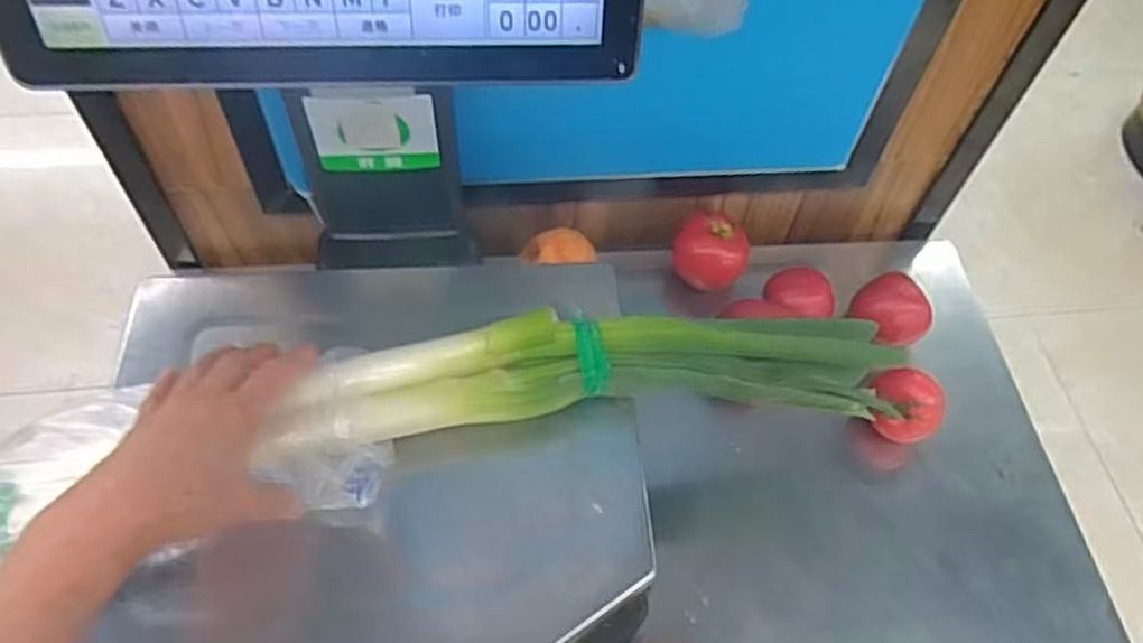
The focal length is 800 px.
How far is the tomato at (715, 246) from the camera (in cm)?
78.9
